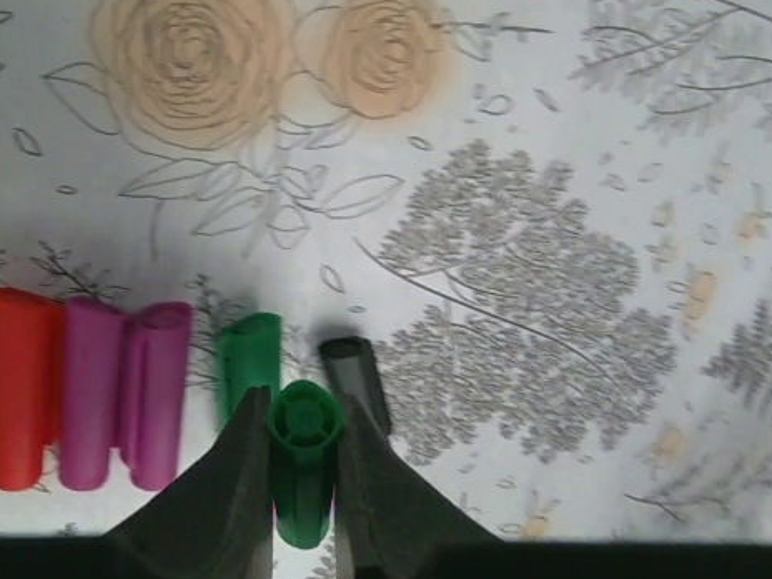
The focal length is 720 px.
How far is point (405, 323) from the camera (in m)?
0.182
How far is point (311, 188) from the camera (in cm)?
15.7
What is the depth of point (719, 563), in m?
0.033
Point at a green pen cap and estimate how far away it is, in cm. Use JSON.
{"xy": [305, 410], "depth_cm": 12.3}
